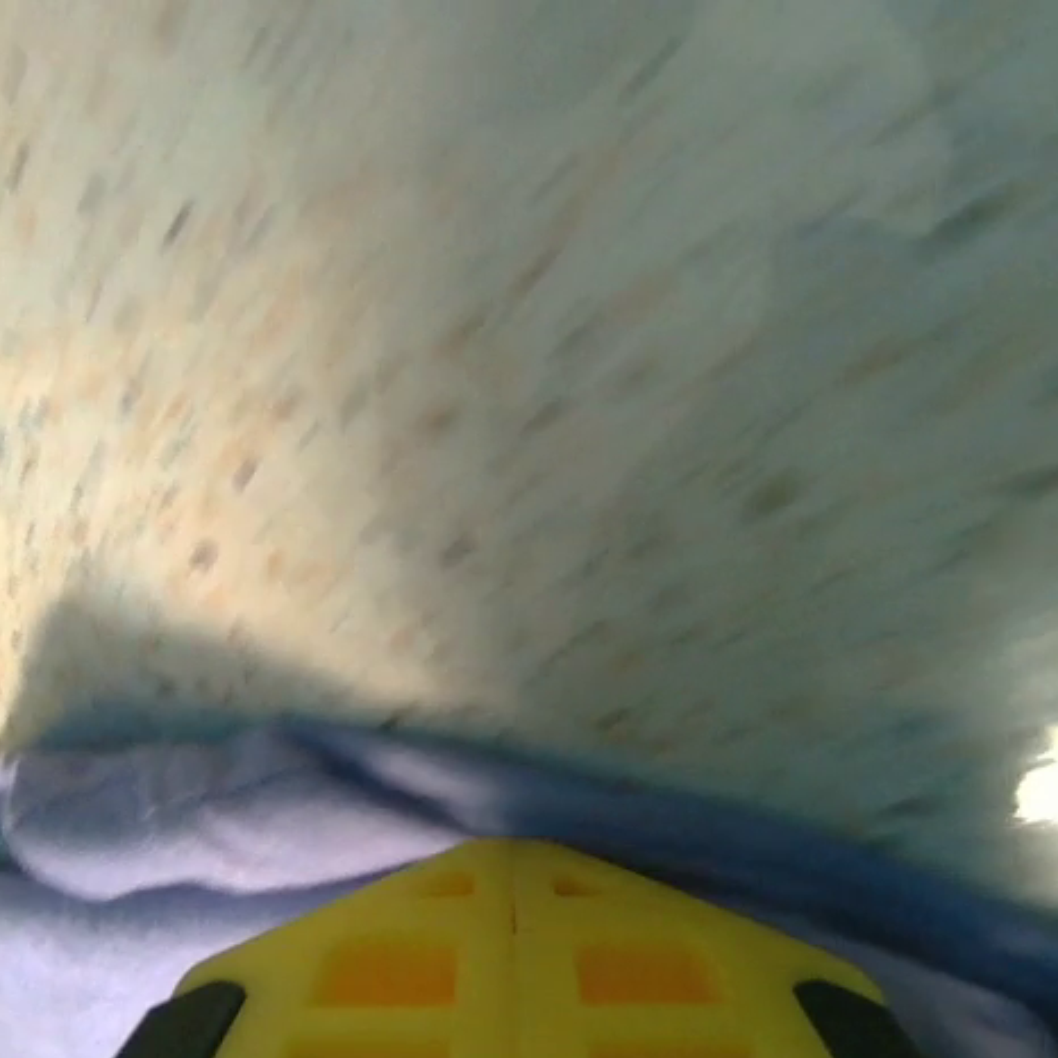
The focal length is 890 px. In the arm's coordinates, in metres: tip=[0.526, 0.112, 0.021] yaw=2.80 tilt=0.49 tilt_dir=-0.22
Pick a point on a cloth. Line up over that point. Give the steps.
Cloth: pixel (12, 891)
Going straight down, the gripper lands at: (547, 834)
Offset right in the image ≈ -0.114 m
Offset up in the image ≈ -0.067 m
Image right, in the arm's axes = (cos(yaw), sin(yaw)) = (cos(2.80), sin(2.80)) = (-0.942, 0.335)
Image up, in the arm's axes = (-sin(yaw), cos(yaw)) = (-0.335, -0.942)
Move = offset right × image right + offset up × image up = -0.114 × (-0.942, 0.335) + (-0.067) × (-0.335, -0.942) = (0.130, 0.025) m
Goal = tip + move = (0.526, 0.112) + (0.130, 0.025) = (0.656, 0.137) m
Length of the move = √(0.130² + 0.025²) = 0.132 m
Lined up before the move (within 0.02 m)? 0.132 ≥ 0.02, so no
